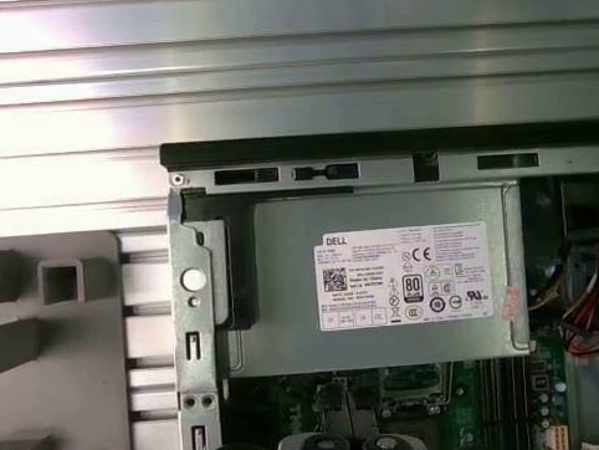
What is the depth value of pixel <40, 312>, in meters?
I'd say 0.364m.
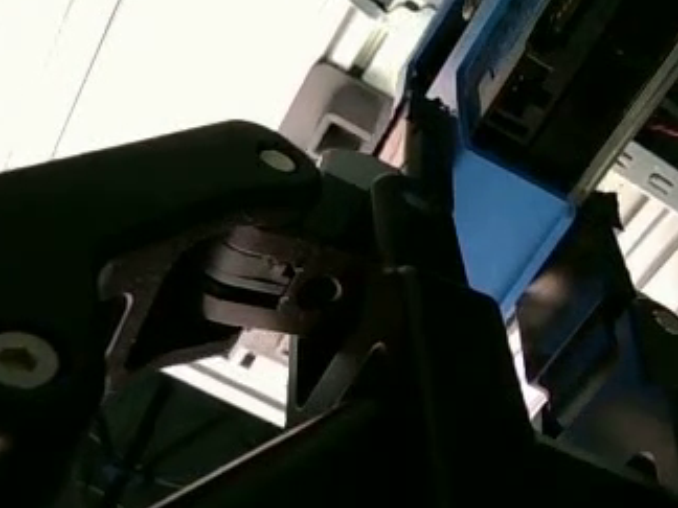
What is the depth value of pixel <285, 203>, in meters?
I'd say 0.104m.
